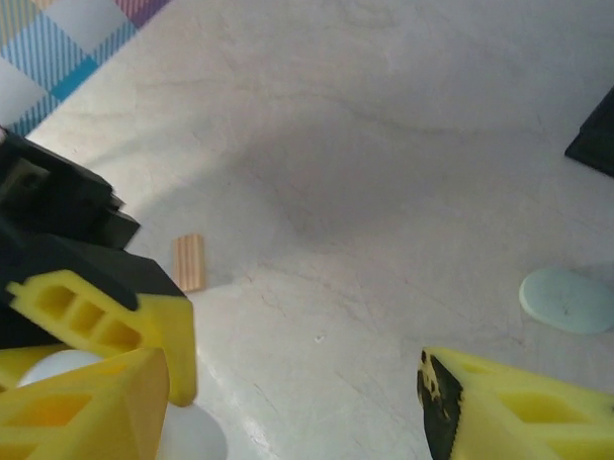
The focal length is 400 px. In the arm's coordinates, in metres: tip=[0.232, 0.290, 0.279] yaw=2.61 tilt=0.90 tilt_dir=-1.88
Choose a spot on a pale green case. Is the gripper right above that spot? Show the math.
Pale green case: pixel (568, 300)
Where the gripper would land: (376, 385)
Error right in the image ≈ 0.143 m
Error up in the image ≈ 0.054 m
Image right, in the arm's axes = (cos(yaw), sin(yaw)) = (cos(2.61), sin(2.61)) = (-0.862, 0.507)
Image up, in the arm's axes = (-sin(yaw), cos(yaw)) = (-0.507, -0.862)
Move = error right × image right + error up × image up = 0.143 × (-0.862, 0.507) + 0.054 × (-0.507, -0.862) = (-0.151, 0.026) m
New position = tip + move = (0.232, 0.290) + (-0.151, 0.026) = (0.081, 0.316) m
Length of the move = √((-0.151)² + 0.026²) = 0.153 m
Lined up (within 0.02 m)? 0.153 ≥ 0.02, so no
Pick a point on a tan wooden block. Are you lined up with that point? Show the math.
Tan wooden block: pixel (189, 261)
Where the gripper would land: (376, 385)
Error right in the image ≈ -0.177 m
Error up in the image ≈ 0.120 m
Image right, in the arm's axes = (cos(yaw), sin(yaw)) = (cos(2.61), sin(2.61)) = (-0.862, 0.507)
Image up, in the arm's axes = (-sin(yaw), cos(yaw)) = (-0.507, -0.862)
Move = error right × image right + error up × image up = -0.177 × (-0.862, 0.507) + 0.120 × (-0.507, -0.862) = (0.092, -0.193) m
New position = tip + move = (0.232, 0.290) + (0.092, -0.193) = (0.324, 0.097) m
Length of the move = √(0.092² + (-0.193)²) = 0.214 m
Lined up (within 0.02 m)? 0.214 ≥ 0.02, so no
